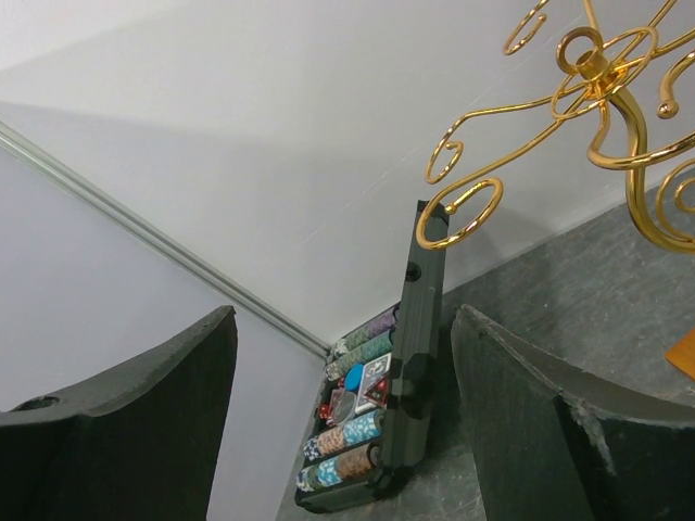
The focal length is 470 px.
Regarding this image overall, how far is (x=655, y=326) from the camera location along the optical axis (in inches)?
19.10

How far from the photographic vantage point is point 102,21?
68.7 centimetres

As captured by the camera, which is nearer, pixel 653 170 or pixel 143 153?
pixel 653 170

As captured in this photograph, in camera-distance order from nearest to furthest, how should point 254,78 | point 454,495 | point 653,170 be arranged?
point 454,495
point 653,170
point 254,78

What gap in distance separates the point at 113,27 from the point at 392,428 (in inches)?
26.85

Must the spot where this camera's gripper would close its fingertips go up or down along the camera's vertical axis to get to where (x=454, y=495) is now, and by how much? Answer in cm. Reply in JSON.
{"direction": "down", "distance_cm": 26.5}

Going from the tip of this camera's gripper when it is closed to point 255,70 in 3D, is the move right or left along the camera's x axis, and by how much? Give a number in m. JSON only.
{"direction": "left", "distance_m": 0.131}

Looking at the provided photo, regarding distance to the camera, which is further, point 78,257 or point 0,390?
point 78,257

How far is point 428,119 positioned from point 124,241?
66.9 cm

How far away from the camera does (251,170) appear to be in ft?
2.68

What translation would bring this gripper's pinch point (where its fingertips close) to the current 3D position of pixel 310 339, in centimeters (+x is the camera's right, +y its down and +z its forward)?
(-8.9, 17.2, 98.2)

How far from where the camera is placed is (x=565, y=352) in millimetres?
557

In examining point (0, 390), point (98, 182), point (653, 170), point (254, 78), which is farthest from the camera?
point (98, 182)

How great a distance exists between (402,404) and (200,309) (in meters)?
0.66

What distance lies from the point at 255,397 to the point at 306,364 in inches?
6.21

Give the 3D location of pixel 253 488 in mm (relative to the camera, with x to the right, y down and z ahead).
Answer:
(-185, 452, 923)

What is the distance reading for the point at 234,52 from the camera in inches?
26.27

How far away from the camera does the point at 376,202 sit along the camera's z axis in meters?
0.79

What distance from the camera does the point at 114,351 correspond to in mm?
871

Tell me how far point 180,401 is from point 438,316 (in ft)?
1.52

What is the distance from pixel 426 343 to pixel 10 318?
0.72 meters

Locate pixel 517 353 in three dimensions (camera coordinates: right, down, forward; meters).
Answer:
(0.037, 0.020, 0.102)

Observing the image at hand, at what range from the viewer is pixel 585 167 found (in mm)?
644

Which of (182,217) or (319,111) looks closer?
(319,111)

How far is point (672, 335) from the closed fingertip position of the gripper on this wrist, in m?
0.46

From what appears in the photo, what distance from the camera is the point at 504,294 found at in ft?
2.34

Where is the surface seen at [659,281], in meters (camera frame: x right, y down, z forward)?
(0.346, 0.023, 0.514)
